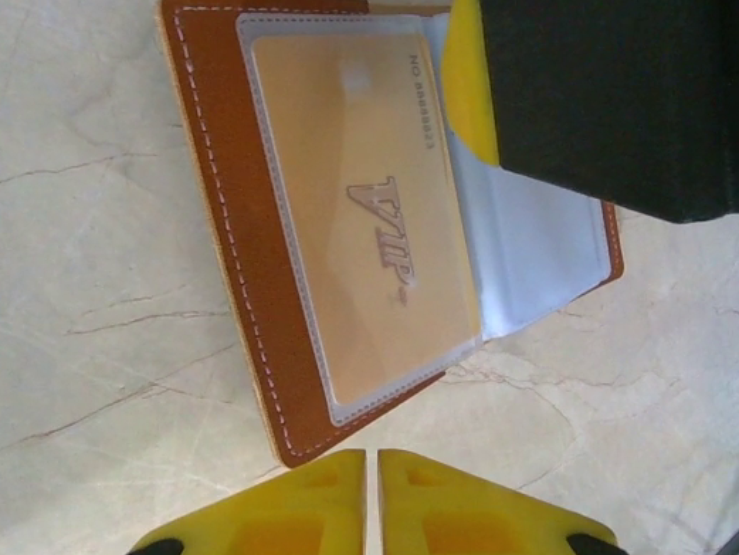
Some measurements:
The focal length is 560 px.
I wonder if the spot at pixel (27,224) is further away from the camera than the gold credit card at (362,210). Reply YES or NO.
NO.
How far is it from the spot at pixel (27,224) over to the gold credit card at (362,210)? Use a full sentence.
A string stretched from the spot at pixel (27,224) to the gold credit card at (362,210) would measure 7.1 centimeters.
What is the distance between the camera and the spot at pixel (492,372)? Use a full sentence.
The spot at pixel (492,372) has a depth from the camera of 18.5 centimeters.
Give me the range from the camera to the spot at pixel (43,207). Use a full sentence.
By my estimate, the spot at pixel (43,207) is 10.8 centimeters from the camera.
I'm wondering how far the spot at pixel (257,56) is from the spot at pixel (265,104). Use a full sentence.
Taking depth into account, the spot at pixel (265,104) and the spot at pixel (257,56) are 1.0 centimeters apart.
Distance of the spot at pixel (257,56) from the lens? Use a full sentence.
The camera is separated from the spot at pixel (257,56) by 11.8 centimeters.
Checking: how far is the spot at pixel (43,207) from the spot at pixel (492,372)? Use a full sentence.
The spot at pixel (43,207) and the spot at pixel (492,372) sit about 13.8 centimeters from each other.
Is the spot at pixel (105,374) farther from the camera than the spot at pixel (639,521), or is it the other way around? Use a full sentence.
Seen from the camera, of the spot at pixel (105,374) and the spot at pixel (639,521) the further one is the spot at pixel (639,521).
